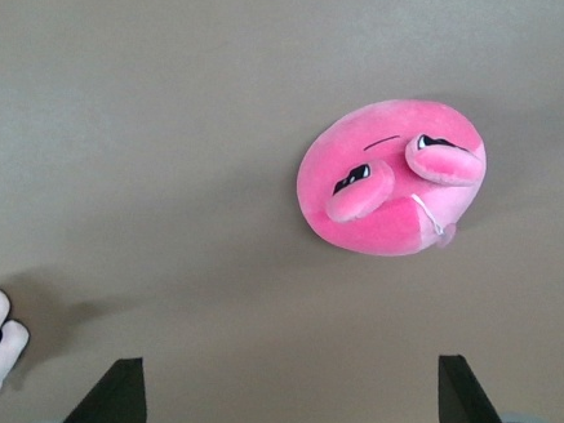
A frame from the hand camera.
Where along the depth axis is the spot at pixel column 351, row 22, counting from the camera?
53.1 centimeters
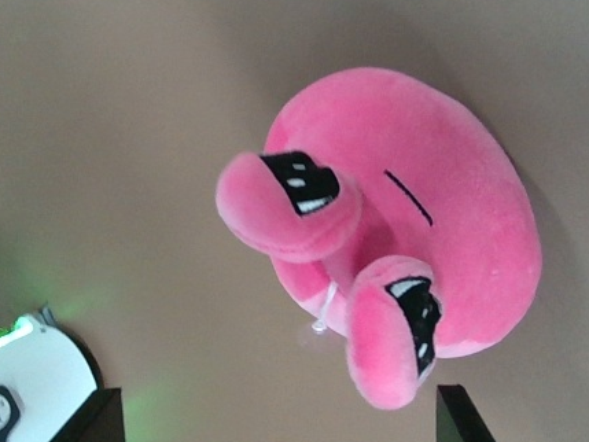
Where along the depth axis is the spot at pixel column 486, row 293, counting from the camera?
27.1 centimeters
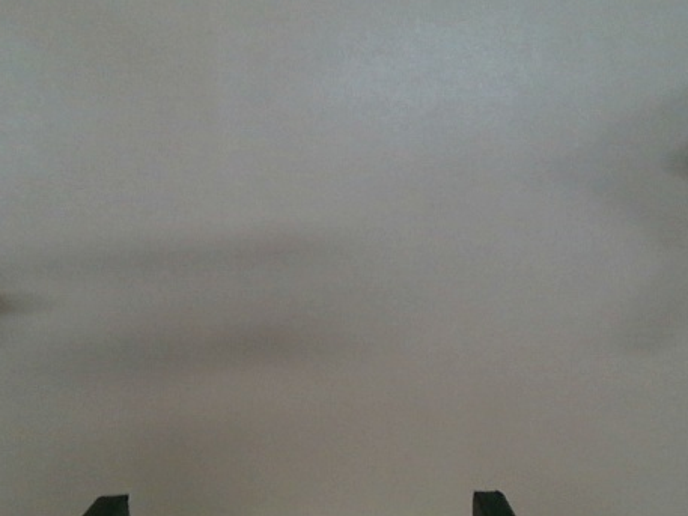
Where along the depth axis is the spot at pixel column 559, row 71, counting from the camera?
59.8 centimeters
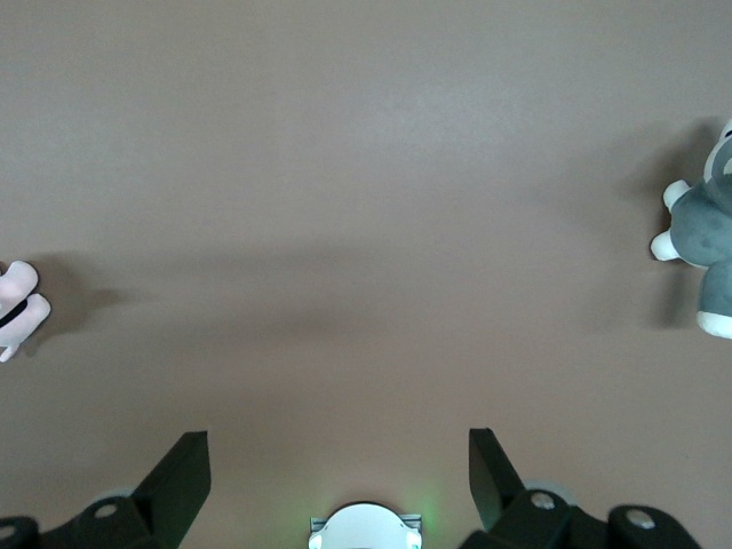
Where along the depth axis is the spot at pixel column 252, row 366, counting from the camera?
68.0 centimeters
